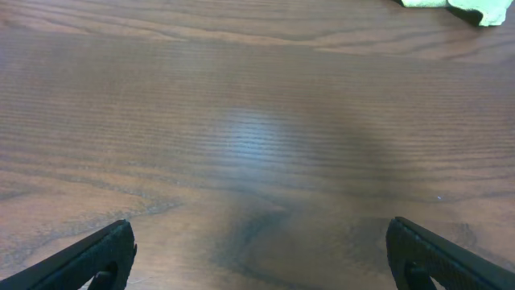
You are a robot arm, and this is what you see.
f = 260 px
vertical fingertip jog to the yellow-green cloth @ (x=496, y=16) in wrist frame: 8.0 cm up
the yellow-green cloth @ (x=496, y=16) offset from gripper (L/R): 27.5 cm right
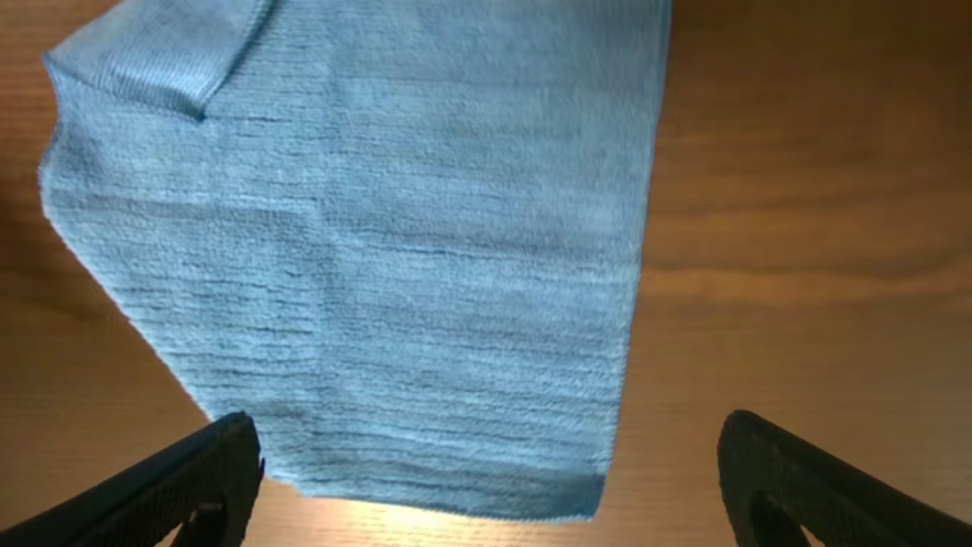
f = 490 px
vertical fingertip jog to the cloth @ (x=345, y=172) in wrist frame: 1.5 cm up
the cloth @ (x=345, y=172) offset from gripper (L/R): 6.8 cm left
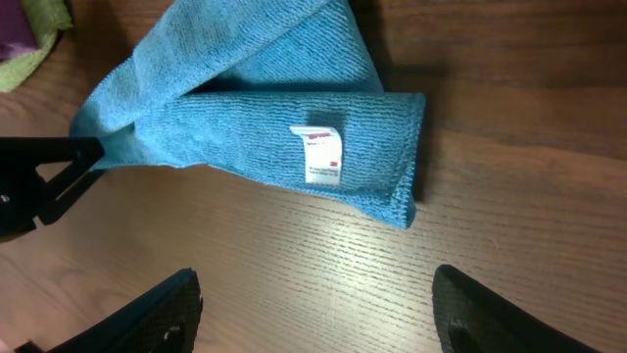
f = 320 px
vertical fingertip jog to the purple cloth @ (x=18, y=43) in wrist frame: 6.1 cm up
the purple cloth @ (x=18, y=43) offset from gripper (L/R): 26.1 cm left
